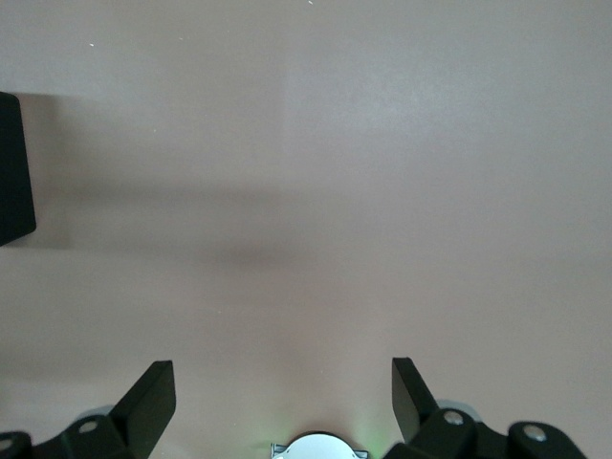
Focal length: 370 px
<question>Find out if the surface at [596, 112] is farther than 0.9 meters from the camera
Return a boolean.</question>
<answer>false</answer>
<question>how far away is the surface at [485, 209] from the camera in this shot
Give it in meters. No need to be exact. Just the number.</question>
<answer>0.60</answer>
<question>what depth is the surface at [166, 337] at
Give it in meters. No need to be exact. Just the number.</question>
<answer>0.68</answer>
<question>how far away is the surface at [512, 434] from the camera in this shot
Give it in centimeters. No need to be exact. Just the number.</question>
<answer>10</answer>
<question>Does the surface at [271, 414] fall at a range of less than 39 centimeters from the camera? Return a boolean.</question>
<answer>false</answer>
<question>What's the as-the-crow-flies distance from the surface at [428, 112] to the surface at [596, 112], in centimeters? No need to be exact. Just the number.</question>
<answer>25</answer>
